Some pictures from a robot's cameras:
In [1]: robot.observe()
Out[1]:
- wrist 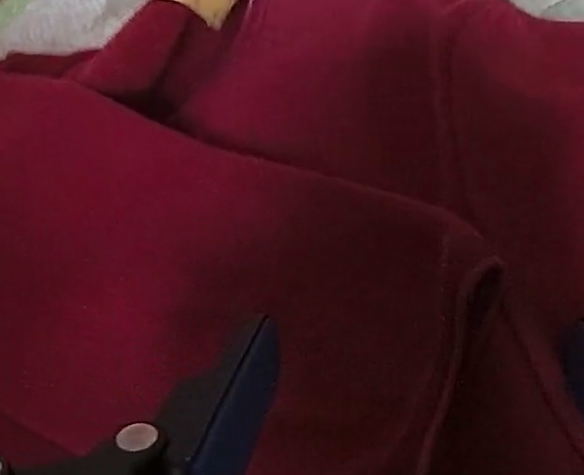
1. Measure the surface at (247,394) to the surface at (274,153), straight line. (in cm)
8.6 cm
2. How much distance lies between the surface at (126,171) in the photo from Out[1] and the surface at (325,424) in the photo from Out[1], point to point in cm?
9.6 cm
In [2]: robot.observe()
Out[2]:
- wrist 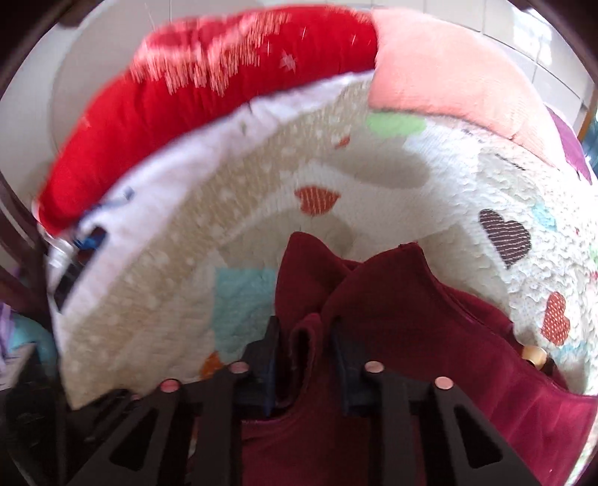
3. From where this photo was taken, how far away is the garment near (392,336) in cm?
13.2 cm
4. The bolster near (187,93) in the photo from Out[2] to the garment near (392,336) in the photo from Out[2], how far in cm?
40.9 cm
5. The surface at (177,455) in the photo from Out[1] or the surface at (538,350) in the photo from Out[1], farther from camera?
the surface at (538,350) in the photo from Out[1]
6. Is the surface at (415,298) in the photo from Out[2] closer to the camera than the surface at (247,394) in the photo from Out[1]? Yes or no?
no
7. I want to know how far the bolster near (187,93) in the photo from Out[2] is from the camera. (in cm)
25.5 cm
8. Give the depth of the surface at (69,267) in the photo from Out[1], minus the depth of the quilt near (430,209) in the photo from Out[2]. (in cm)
-3.9 cm
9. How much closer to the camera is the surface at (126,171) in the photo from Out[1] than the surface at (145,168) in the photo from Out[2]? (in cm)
14.8 cm
